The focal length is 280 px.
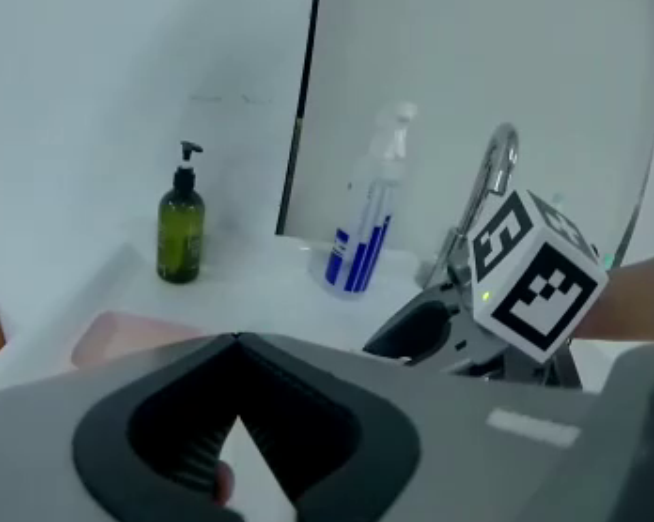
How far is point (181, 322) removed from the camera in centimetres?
29.1

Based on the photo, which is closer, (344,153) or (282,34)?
(282,34)

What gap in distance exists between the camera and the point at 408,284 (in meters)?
0.474

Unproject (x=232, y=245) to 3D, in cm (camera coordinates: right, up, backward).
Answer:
(-13.8, 2.1, -40.4)

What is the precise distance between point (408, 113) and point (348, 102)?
291 mm

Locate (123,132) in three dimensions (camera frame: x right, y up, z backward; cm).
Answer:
(-28.4, 17.9, -30.3)

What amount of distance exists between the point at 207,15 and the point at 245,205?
27.8 cm

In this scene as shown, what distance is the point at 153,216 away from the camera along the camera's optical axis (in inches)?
14.62

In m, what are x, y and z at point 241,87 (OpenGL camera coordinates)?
(-0.104, 0.231, -0.319)

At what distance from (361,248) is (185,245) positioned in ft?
0.722

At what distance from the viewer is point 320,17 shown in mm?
425

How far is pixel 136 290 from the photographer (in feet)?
0.983

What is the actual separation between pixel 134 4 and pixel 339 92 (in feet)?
1.292

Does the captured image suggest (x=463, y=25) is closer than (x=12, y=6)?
No

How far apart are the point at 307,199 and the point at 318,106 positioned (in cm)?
19.1

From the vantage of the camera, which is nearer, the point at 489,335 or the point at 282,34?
the point at 489,335

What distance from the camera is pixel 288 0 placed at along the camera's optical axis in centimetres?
27.8

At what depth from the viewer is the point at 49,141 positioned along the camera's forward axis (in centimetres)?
27.5

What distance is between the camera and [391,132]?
0.949 ft

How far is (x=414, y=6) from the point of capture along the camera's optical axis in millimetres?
453

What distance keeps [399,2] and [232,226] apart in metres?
0.554
